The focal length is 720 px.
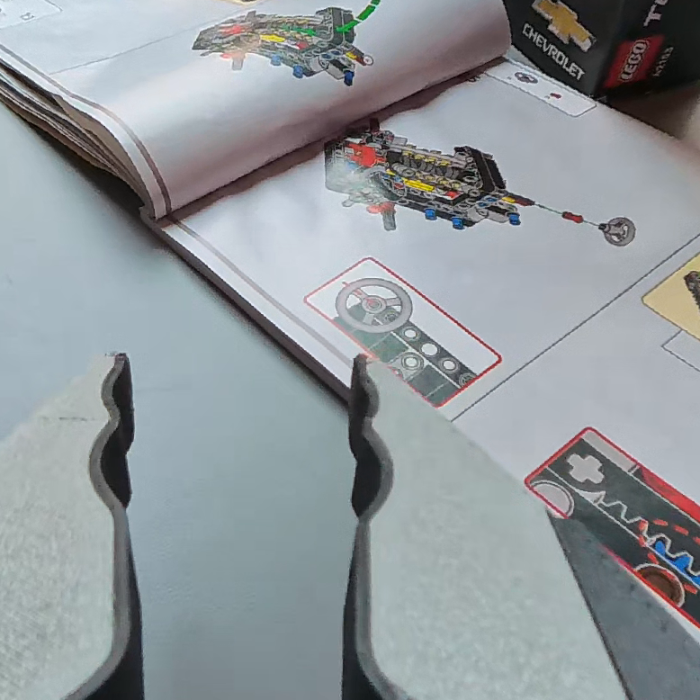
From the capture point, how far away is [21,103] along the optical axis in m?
0.302

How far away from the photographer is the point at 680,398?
0.233m

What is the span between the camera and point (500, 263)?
0.265 metres

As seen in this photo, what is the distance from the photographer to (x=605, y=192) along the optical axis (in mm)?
298

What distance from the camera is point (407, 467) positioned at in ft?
0.339

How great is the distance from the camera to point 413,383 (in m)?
0.225

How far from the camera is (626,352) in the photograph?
0.798ft

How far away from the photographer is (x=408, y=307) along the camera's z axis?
0.246 metres

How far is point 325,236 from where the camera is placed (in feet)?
0.871
